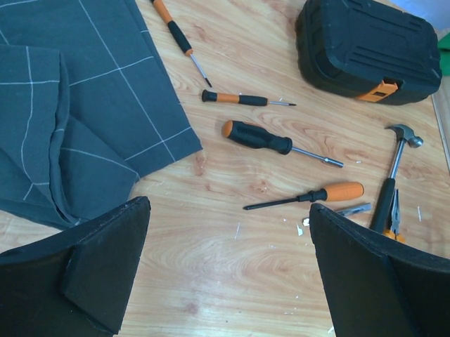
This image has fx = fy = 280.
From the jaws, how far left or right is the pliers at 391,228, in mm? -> From here, 250 millimeters right.
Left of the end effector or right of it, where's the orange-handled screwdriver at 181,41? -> Looks like left.
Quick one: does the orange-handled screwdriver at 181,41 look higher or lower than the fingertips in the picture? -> In the picture, the orange-handled screwdriver at 181,41 appears higher than the fingertips.
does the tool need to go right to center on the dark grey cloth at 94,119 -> No
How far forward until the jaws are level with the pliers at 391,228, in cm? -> That'd be 12.8 centimeters.
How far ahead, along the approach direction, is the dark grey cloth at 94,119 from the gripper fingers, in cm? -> 14.9 centimeters more.
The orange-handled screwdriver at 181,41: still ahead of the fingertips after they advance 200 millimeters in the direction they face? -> Yes
